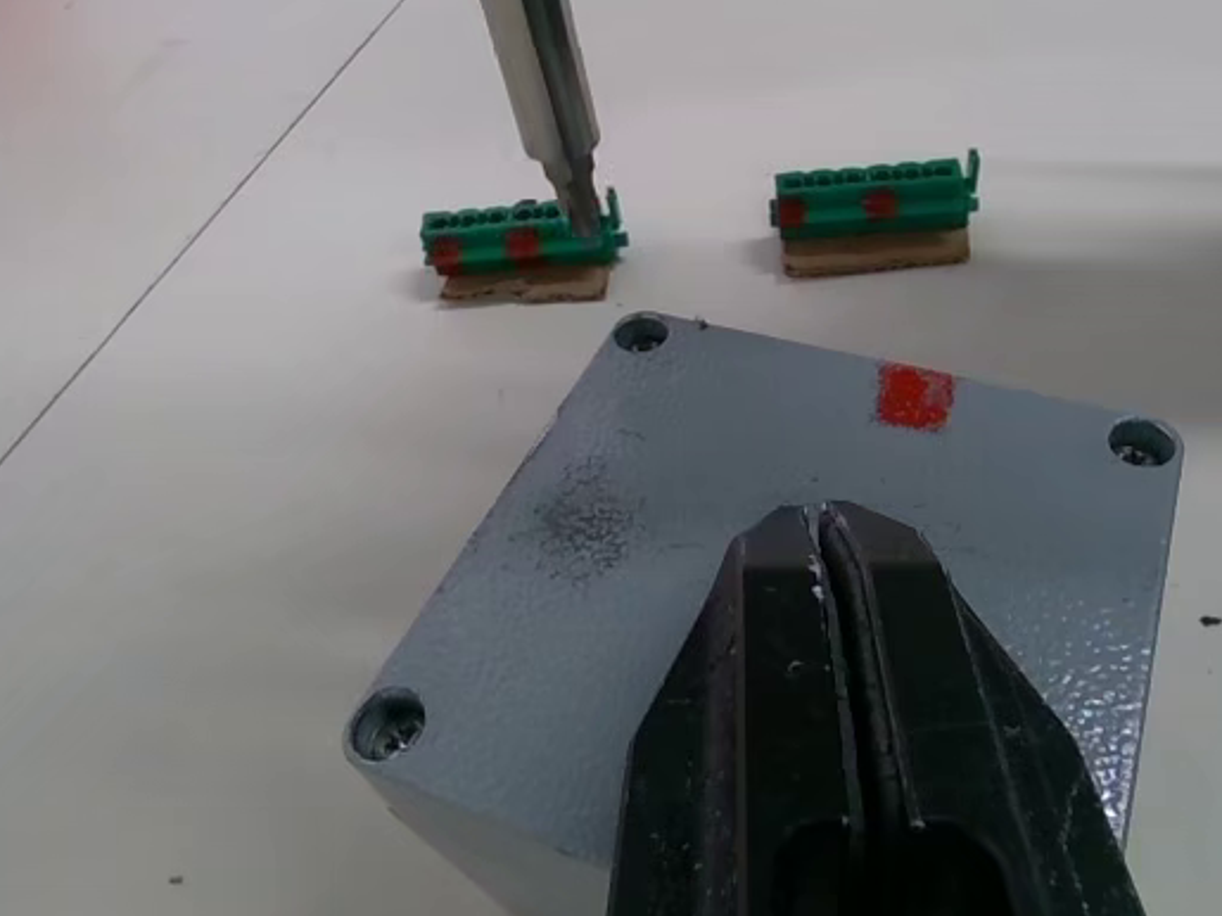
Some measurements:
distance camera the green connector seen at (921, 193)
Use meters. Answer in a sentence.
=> The estimated depth of the green connector seen at (921, 193) from the camera is 0.216 m.
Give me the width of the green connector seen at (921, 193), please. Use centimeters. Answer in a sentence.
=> The width of the green connector seen at (921, 193) is 1.5 cm.
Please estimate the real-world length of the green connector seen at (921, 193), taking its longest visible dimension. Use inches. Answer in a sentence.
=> The estimated length of the green connector seen at (921, 193) is 1.8 in.
